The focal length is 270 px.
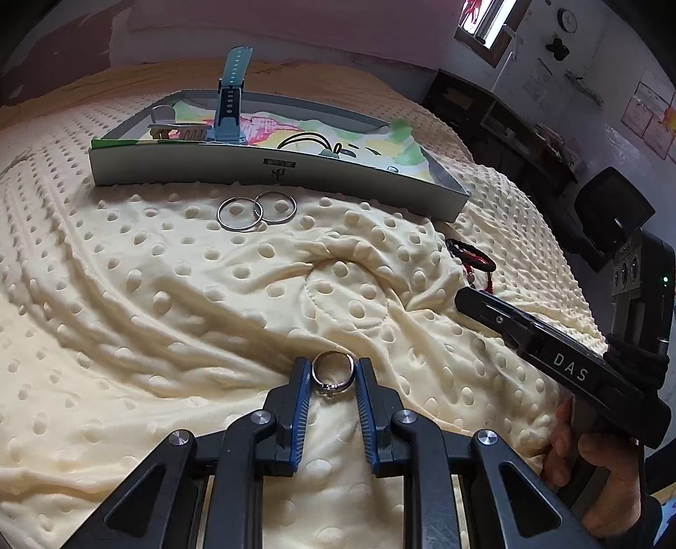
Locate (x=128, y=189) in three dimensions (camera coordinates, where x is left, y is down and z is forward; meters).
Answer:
(0.156, -0.068, 0.151)

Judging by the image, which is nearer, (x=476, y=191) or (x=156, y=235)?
(x=156, y=235)

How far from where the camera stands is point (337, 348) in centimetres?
11.9

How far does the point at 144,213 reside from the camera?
0.14 metres

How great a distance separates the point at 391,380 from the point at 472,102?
44.84 inches

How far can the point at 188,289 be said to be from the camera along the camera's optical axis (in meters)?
0.11

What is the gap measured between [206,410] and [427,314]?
0.14 meters

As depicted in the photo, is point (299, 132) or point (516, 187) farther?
point (516, 187)

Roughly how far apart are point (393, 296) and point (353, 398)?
0.07m

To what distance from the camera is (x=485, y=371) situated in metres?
0.14

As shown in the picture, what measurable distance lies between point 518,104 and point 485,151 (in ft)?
2.58

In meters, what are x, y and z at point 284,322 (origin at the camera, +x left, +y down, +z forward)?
(0.024, 0.022, 0.121)

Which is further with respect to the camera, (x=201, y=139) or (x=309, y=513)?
(x=201, y=139)

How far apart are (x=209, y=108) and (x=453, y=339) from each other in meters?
0.42

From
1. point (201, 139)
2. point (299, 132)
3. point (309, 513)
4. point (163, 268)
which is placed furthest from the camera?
point (299, 132)

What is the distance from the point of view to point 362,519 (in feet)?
0.23

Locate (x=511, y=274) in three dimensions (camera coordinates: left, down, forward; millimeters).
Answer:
(-196, -4, 262)

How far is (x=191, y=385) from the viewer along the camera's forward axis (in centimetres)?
9.3

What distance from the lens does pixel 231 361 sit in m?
0.10

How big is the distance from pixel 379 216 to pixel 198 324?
13.9cm

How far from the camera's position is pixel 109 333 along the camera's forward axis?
0.09m

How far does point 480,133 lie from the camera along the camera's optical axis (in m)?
0.89

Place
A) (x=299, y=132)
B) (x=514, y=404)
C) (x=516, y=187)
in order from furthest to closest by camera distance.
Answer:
1. (x=516, y=187)
2. (x=299, y=132)
3. (x=514, y=404)
